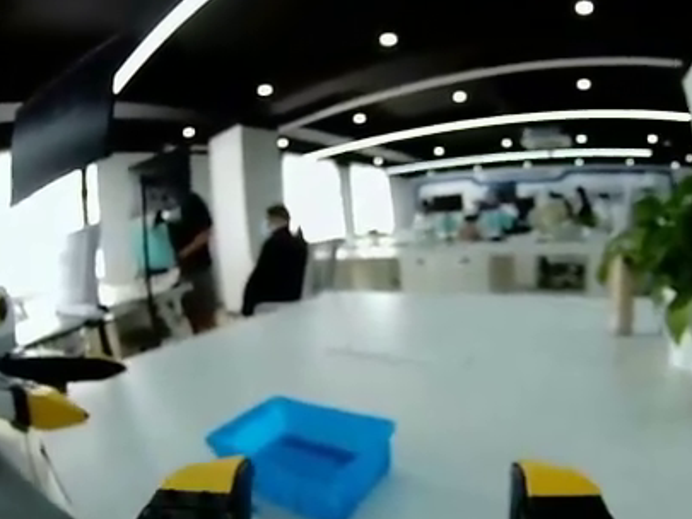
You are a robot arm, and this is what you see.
How far away does the container at (303, 453) sit from the point where this was shot? A rough figure will do.
0.4 m.
What's the z-distance of the spot at (311, 132) from the camera? A rough figure will do.
4.8 m.
From the camera's point of view, which is nearer: the spot at (674, 347) or the spot at (499, 263)?
The spot at (674, 347).
